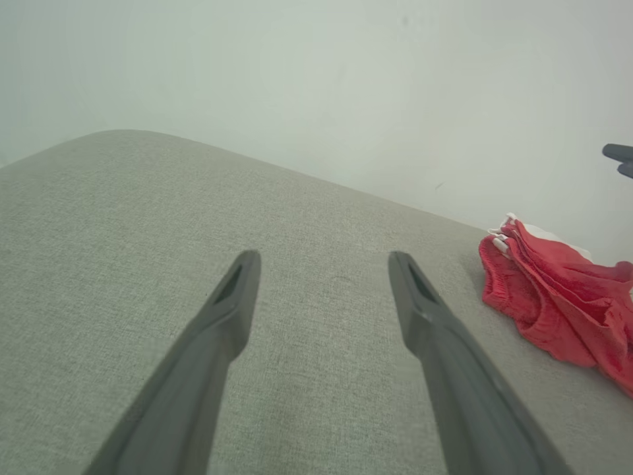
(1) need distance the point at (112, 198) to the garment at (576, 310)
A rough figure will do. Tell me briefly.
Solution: Around 16 in.
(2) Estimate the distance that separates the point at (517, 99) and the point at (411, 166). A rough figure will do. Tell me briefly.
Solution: Somewhere around 9 in.
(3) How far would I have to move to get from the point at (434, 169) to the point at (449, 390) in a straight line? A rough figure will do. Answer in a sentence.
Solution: It's about 26 in.
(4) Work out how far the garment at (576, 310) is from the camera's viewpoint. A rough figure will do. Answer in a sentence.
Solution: I'd say 10 in.
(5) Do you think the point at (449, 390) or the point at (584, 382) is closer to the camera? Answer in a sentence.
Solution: The nearer one is the point at (449, 390).
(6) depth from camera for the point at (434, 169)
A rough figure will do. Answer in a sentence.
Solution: I'd estimate 26 in.
